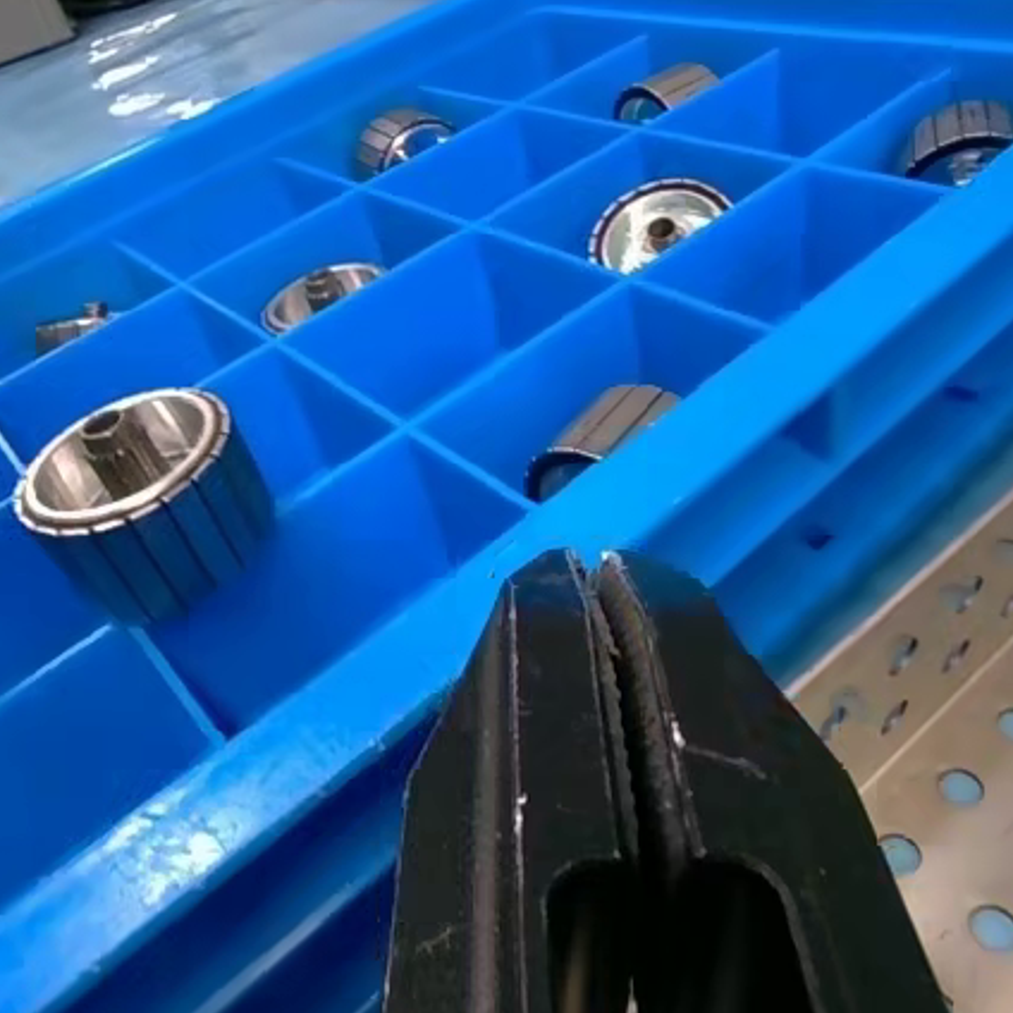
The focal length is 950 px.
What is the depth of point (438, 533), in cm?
17.4
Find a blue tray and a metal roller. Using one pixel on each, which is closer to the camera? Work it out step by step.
Blue tray: pixel (194, 801), depth: about 9.8 cm
Metal roller: pixel (146, 500), depth: about 13.6 cm
Comparison: 9.8 < 13.6
Closer to the camera: blue tray
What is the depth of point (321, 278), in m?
0.23
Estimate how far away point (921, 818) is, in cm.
13.3
